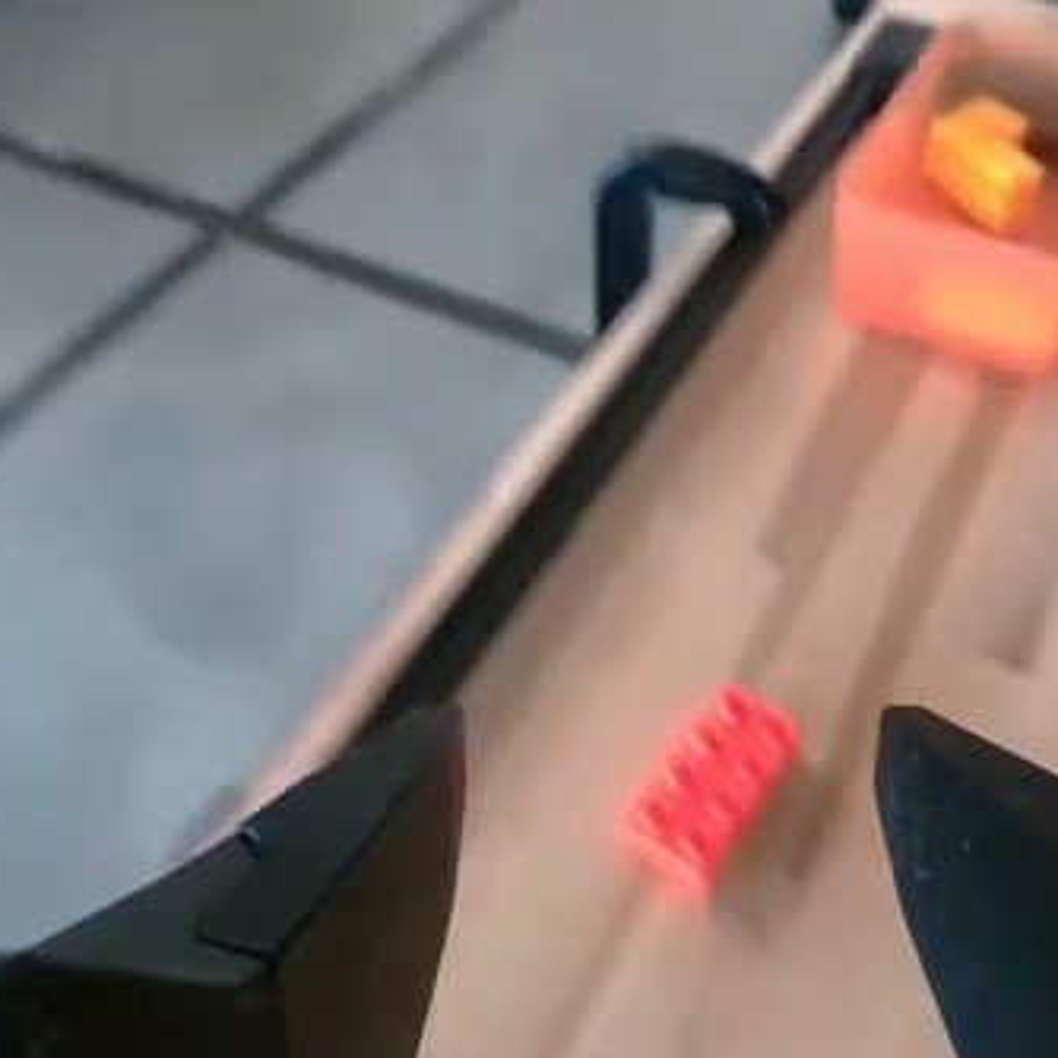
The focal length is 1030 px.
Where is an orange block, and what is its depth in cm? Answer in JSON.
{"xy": [986, 172], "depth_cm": 52.3}
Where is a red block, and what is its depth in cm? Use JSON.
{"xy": [726, 761], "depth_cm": 34.2}
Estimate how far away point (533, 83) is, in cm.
233.0
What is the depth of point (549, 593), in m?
0.409
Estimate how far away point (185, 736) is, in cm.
137.6
